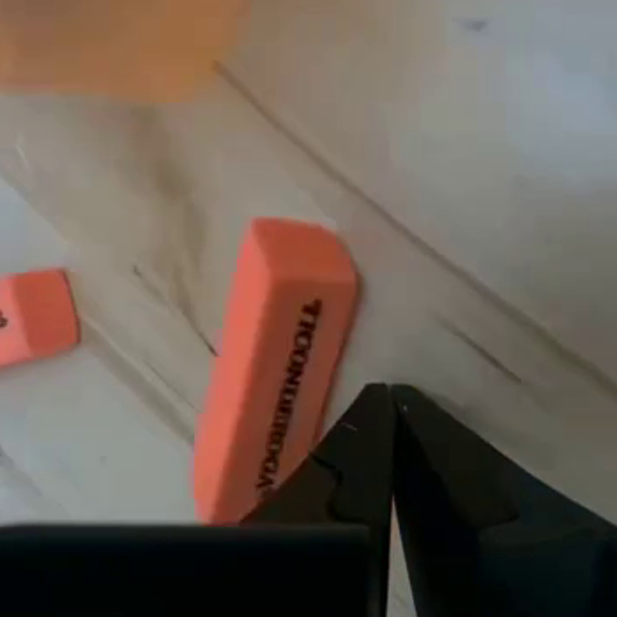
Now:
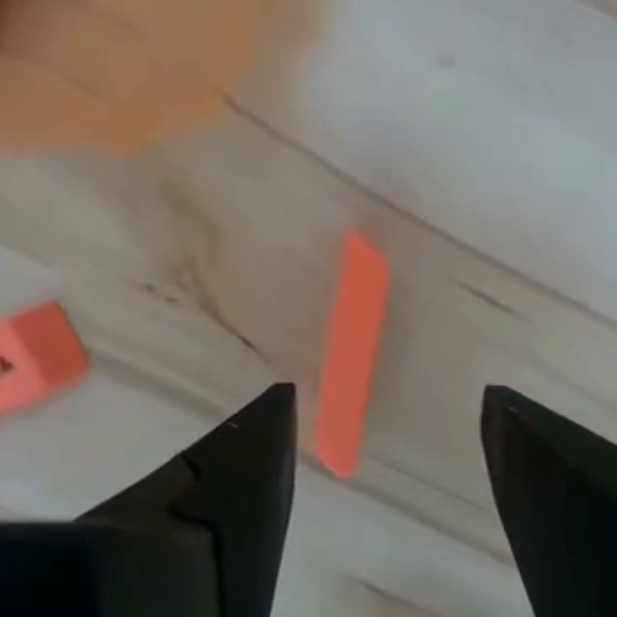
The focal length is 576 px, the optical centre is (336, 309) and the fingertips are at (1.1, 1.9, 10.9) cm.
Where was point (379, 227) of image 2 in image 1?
[361, 238]
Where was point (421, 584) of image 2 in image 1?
out of view
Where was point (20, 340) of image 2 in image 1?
[14, 299]
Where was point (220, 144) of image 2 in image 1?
[213, 122]
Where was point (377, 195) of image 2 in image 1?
[367, 197]
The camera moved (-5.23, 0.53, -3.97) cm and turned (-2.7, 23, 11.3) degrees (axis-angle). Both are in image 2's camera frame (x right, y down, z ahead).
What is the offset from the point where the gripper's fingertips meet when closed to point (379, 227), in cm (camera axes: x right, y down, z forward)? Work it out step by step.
Match in image 1: (361, 238)
Lens distortion: small
Without the rotation = (361, 238) rotated by (2.7, -23, -11.3) degrees = (102, 224)
Parallax in x = 102 - 379 = -277 px
Pixels from centre = 102 - 336 = -234 px
Depth = (focal length * move right - pixels from centre * move ahead) / parallax = (576 * (-5.23) - (-234) * (-3.97)) / (-277) = (-3012.48 - 928.98) / (-277) = -3941.46 / (-277) = 14.2 cm
Right of the camera = (x - centre x) * depth / focal length = (379 - 336) * 14.2 / 576 = 1.1 cm
Down from the camera = (y - centre y) * depth / focal length = (227 - 309) * 14.2 / 576 = -2.0 cm
From the fingertips = (right, down, depth) - fingertips = (1.1, -2.0, 14.2) - (1.1, 1.9, 10.9) = (0.0, -3.9, 3.3) cm
Would the fingertips close on that exact spot? no
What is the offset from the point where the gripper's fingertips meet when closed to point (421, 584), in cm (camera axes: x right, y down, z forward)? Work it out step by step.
Match in image 1: out of view, so can't triangulate
Depth by eye: about 16.3 cm
Right of the camera = (x - centre x) * depth / focal length = (421 - 336) * 16.3 / 576 = 2.4 cm
Down from the camera = (y - centre y) * depth / focal length = (584 - 309) * 16.3 / 576 = 7.8 cm
From the fingertips = (right, down, depth) - fingertips = (2.4, 7.8, 16.3) - (1.1, 1.9, 10.9) = (1.3, 5.9, 5.4) cm
Would the fingertips close on that exact spot? no
